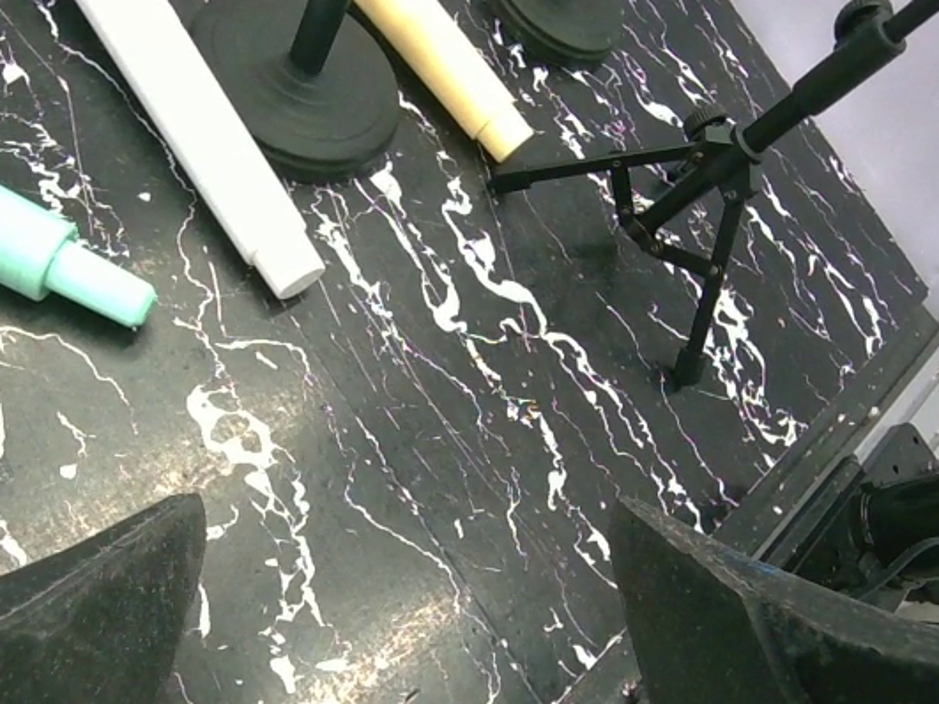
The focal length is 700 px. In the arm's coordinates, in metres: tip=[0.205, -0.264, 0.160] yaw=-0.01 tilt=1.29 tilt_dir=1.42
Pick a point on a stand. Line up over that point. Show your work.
Stand: pixel (720, 158)
Spot straight below the gripper: (248, 599)
Error right in the image ≈ 0.193 m
Error up in the image ≈ 0.217 m
Image right, in the arm's axes = (cos(yaw), sin(yaw)) = (cos(-0.01), sin(-0.01)) = (1.000, -0.010)
Image up, in the arm's axes = (-sin(yaw), cos(yaw)) = (0.010, 1.000)
Move = error right × image right + error up × image up = 0.193 × (1.000, -0.010) + 0.217 × (0.010, 1.000) = (0.195, 0.215) m
Target = tip + move = (0.205, -0.264) + (0.195, 0.215) = (0.400, -0.049) m
Length of the move = √(0.195² + 0.215²) = 0.290 m
Already lined up (within 0.02 m)? 0.290 ≥ 0.02, so no
